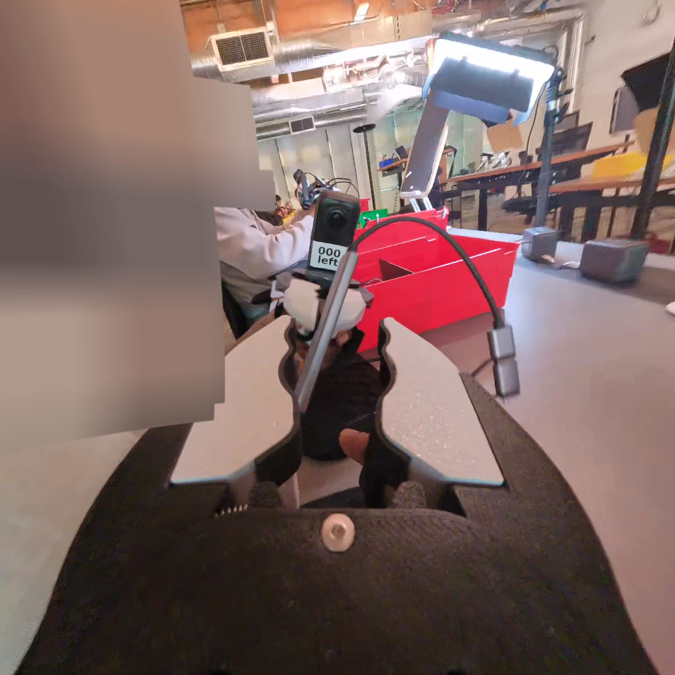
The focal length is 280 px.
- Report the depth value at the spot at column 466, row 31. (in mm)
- About 3978 mm.
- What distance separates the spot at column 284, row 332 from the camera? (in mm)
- About 113 mm.
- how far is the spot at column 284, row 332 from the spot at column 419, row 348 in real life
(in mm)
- About 52 mm.
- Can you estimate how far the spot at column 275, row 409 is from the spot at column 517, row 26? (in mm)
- About 6107 mm.
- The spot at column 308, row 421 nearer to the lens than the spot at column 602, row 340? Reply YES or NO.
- YES.
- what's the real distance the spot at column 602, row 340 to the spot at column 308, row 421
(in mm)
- About 363 mm.
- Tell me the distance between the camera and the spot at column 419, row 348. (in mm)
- About 104 mm.
